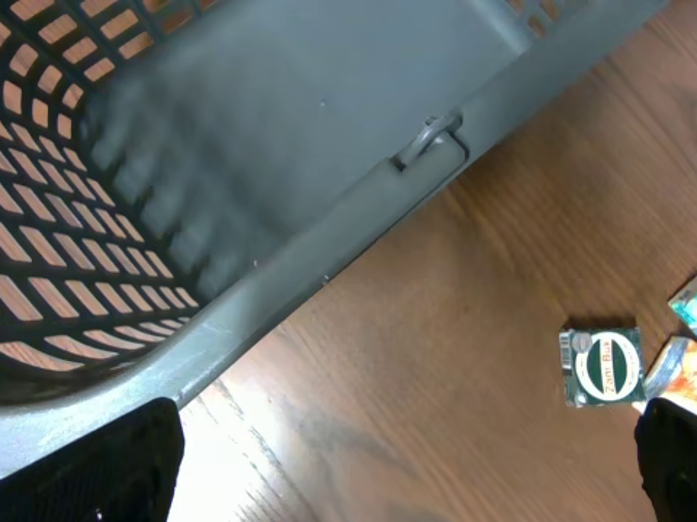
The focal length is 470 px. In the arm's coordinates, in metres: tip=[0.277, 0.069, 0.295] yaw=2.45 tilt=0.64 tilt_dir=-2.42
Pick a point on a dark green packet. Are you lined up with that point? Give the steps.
Dark green packet: pixel (600, 353)
Spot straight below the gripper: (360, 364)
Offset right in the image ≈ 0.198 m
Offset up in the image ≈ 0.012 m
Image right, in the arm's axes = (cos(yaw), sin(yaw)) = (cos(2.45), sin(2.45)) = (-0.770, 0.638)
Image up, in the arm's axes = (-sin(yaw), cos(yaw)) = (-0.638, -0.770)
Move = offset right × image right + offset up × image up = 0.198 × (-0.770, 0.638) + 0.012 × (-0.638, -0.770) = (-0.160, 0.117) m
Goal = tip + move = (0.277, 0.069) + (-0.160, 0.117) = (0.117, 0.186) m
Distance to move = √((-0.160)² + 0.117²) = 0.198 m
Lined up (within 0.02 m)? 0.198 ≥ 0.02, so no
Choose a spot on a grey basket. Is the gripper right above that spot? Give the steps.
Grey basket: pixel (174, 181)
Spot straight below the gripper: (360, 364)
Offset right in the image ≈ -0.151 m
Offset up in the image ≈ 0.141 m
Image right, in the arm's axes = (cos(yaw), sin(yaw)) = (cos(2.45), sin(2.45)) = (-0.770, 0.638)
Image up, in the arm's axes = (-sin(yaw), cos(yaw)) = (-0.638, -0.770)
Move = offset right × image right + offset up × image up = -0.151 × (-0.770, 0.638) + 0.141 × (-0.638, -0.770) = (0.026, -0.205) m
Goal = tip + move = (0.277, 0.069) + (0.026, -0.205) = (0.303, -0.136) m
Distance to move = √(0.026² + (-0.205)²) = 0.207 m
Lined up (within 0.02 m)? 0.207 ≥ 0.02, so no
